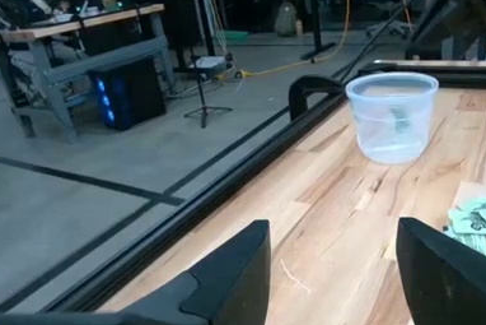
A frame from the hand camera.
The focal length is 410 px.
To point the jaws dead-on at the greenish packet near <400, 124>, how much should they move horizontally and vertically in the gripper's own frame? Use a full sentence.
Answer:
The alignment correction needed for the greenish packet near <400, 124> in the gripper's frame is 0.098 metres right and 0.055 metres down.
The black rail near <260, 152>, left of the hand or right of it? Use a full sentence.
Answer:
Measured against the claw, the black rail near <260, 152> lies left.
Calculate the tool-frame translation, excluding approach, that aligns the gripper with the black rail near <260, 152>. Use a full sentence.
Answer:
The sideways and vertical offset from the gripper's axis to the black rail near <260, 152> is 0.063 metres left and 0.106 metres down.
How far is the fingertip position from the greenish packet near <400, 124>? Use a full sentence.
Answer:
Distance from the claw tips to the greenish packet near <400, 124> is estimated at 0.365 metres.
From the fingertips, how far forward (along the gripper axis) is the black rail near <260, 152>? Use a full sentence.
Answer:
The forward offset of the black rail near <260, 152> from the gripper's fingertips along the gripper's pointing direction is 0.402 metres.
